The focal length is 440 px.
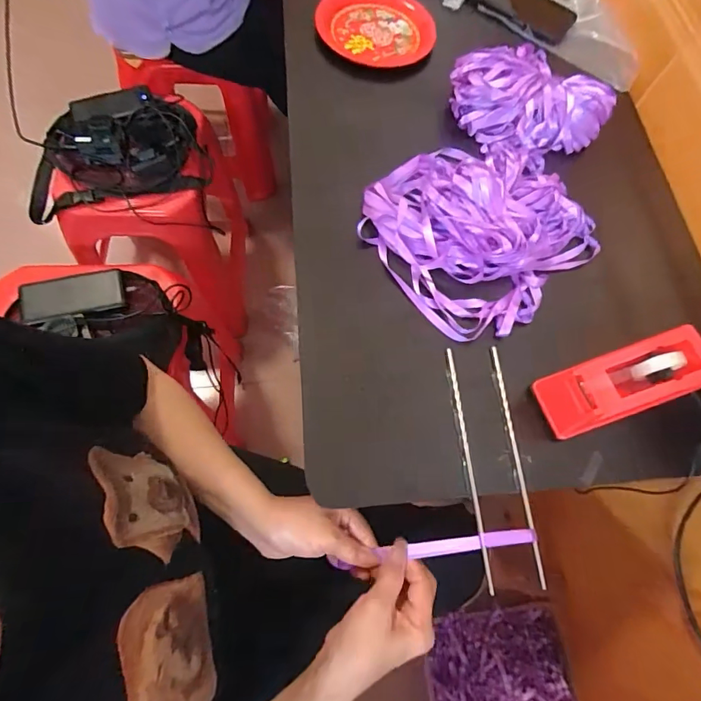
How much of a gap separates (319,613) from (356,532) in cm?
14.0

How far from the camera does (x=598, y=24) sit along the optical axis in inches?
27.35

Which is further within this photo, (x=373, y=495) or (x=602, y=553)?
(x=602, y=553)

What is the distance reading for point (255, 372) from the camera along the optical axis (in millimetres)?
1216

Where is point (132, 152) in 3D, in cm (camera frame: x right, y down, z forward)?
(-41.9, -38.1, 84.9)

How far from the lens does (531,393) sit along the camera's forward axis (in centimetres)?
45.3

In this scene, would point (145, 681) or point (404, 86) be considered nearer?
point (145, 681)

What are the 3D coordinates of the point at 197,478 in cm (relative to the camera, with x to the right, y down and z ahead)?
(-14.4, 12.1, 41.9)

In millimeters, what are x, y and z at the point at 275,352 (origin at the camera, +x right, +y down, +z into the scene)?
(-212, 6, 1258)

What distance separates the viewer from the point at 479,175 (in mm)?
495

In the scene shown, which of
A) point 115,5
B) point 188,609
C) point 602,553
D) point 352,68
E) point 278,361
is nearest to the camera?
point 188,609

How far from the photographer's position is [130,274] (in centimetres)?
77.8

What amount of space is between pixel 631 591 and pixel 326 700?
0.636 m

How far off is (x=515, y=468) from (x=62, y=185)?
945mm

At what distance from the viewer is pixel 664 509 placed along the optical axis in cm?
62.7

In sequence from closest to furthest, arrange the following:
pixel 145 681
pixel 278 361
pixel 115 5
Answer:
1. pixel 145 681
2. pixel 115 5
3. pixel 278 361

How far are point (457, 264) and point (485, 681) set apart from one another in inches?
33.41

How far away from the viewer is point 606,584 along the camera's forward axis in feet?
2.528

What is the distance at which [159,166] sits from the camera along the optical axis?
0.850 metres

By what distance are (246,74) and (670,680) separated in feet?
4.494

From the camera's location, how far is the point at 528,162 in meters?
0.552

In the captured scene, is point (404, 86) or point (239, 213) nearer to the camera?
point (404, 86)

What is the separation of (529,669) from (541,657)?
0.040 metres
